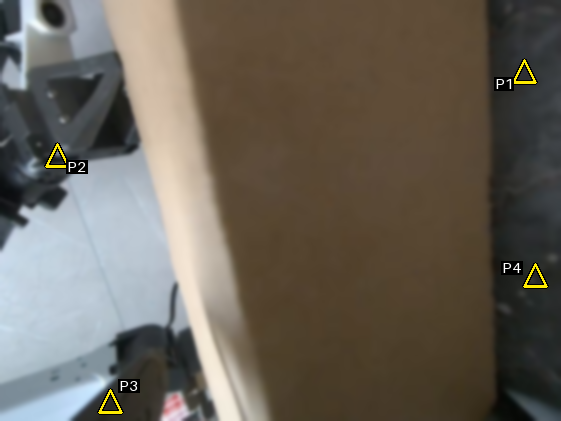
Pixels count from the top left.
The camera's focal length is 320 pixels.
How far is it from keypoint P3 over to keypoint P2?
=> Between keypoint P3 and keypoint P2, the distance is 244 mm.
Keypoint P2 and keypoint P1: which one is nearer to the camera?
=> Between keypoint P2 and keypoint P1, the one closer to the camera is keypoint P1.
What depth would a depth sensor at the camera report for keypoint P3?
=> By my estimate, keypoint P3 is 80 mm from the camera.
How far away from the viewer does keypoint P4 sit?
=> The range from the camera to keypoint P4 is 64 mm.
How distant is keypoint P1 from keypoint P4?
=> A straight line from keypoint P4 to keypoint P1 would be 39 mm long.
